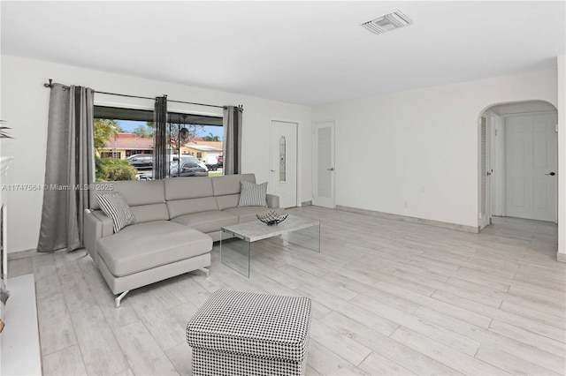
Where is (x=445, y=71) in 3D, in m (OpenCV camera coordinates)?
(2.29, -1.65, 4.23)

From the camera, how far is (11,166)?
365 cm

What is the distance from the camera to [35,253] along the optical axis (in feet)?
12.5

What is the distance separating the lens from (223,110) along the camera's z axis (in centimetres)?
557

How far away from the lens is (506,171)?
6.06m

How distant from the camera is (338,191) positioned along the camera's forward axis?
688 cm

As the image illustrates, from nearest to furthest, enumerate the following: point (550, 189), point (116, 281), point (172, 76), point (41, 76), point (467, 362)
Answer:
1. point (467, 362)
2. point (116, 281)
3. point (41, 76)
4. point (172, 76)
5. point (550, 189)

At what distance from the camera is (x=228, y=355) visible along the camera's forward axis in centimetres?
153

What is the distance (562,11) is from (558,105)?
144 centimetres

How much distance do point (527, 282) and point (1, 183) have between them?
4.55 metres

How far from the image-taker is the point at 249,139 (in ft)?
19.9

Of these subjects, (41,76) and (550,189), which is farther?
(550,189)

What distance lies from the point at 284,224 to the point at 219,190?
1.56 metres

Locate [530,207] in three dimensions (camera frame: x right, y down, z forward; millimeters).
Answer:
(4775, 384, 5793)

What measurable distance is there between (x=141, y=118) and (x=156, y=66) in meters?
1.01

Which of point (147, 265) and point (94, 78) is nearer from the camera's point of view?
point (147, 265)

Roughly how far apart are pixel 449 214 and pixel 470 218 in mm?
316

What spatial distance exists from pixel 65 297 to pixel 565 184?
5374 millimetres

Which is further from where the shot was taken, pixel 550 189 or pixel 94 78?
pixel 550 189

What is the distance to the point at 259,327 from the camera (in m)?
1.50

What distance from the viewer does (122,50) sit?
3.38 meters

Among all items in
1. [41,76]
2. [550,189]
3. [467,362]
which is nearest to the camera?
[467,362]

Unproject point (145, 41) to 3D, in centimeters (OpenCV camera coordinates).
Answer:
(-142, -153, 311)
